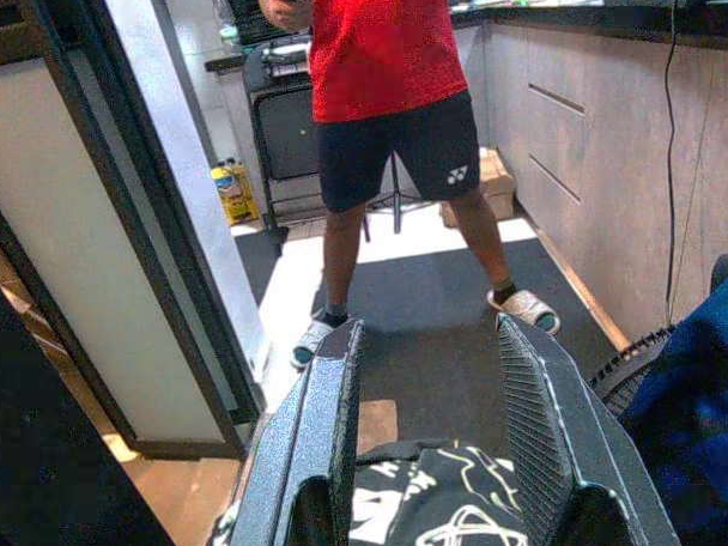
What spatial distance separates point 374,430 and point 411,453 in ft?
2.460

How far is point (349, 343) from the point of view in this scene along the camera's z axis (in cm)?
9.5

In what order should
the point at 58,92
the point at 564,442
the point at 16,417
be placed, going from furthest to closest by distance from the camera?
the point at 58,92 > the point at 16,417 > the point at 564,442

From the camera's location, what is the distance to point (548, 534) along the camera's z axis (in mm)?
73

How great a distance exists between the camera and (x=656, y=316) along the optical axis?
999mm

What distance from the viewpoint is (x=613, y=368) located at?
1.573ft

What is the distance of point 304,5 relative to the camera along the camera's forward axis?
930 millimetres

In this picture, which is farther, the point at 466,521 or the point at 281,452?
the point at 466,521

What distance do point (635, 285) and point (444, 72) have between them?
2.077 feet

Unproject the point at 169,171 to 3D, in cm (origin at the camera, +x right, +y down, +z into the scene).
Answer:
(-38.7, -20.0, 96.5)

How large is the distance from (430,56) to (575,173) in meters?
0.527

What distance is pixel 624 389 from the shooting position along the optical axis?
0.451m

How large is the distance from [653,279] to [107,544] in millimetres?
1023

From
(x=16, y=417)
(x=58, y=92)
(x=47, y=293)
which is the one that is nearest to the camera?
(x=16, y=417)

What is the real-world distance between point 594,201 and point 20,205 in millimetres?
1237

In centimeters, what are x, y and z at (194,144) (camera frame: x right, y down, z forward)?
(-38.1, -28.8, 109.2)

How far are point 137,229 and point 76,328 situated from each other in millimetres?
284

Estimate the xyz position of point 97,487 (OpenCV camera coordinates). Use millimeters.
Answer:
(-191, 154, 347)

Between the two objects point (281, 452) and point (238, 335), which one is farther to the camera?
point (238, 335)

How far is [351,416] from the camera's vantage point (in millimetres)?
84

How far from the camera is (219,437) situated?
112.2cm

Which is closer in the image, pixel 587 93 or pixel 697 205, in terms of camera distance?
pixel 697 205

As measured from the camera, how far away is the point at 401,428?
1096 millimetres
